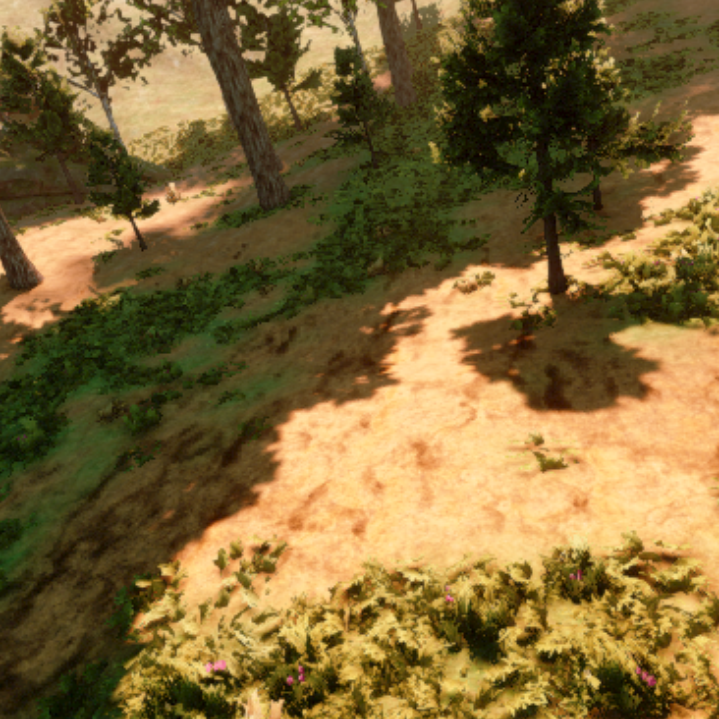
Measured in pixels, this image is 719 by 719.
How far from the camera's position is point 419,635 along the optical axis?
4789 millimetres

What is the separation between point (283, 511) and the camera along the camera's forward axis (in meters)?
6.87

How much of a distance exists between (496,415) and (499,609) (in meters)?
3.35

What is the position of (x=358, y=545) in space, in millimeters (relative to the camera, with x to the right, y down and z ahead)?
(-20, 1830, 6019)

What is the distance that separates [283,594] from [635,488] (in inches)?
138

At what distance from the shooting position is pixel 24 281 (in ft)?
56.9

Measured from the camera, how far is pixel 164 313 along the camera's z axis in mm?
15521

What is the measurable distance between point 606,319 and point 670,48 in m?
18.2

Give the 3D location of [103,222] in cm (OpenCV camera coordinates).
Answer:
(-923, -481, 2242)

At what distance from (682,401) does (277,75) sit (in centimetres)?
2449

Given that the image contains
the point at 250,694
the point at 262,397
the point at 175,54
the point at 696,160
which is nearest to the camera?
the point at 250,694

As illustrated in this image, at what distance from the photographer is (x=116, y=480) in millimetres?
8815

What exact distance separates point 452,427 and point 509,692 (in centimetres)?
368

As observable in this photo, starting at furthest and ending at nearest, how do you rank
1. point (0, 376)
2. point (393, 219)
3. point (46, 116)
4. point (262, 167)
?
point (46, 116), point (262, 167), point (393, 219), point (0, 376)

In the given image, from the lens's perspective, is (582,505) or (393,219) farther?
(393,219)

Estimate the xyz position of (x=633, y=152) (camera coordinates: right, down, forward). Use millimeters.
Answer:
(3979, -2984, 9772)

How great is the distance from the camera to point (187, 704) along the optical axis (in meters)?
4.76

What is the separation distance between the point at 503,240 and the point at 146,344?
27.4ft

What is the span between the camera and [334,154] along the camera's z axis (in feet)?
78.8

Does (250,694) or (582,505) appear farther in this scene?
(582,505)

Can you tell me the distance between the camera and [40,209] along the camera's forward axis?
1030 inches

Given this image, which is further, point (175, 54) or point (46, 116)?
point (175, 54)

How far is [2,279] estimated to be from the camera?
59.3ft
